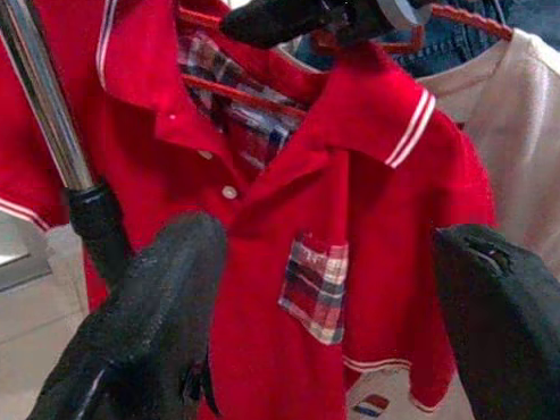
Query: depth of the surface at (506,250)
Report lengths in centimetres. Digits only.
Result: 7.9
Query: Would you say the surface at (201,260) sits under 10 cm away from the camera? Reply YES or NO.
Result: YES
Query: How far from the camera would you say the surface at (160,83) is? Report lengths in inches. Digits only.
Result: 11.1
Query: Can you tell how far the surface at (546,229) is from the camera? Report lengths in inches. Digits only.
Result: 12.8
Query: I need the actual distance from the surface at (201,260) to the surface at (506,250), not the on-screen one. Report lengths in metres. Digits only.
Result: 0.053
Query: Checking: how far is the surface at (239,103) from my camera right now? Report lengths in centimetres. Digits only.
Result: 32.6
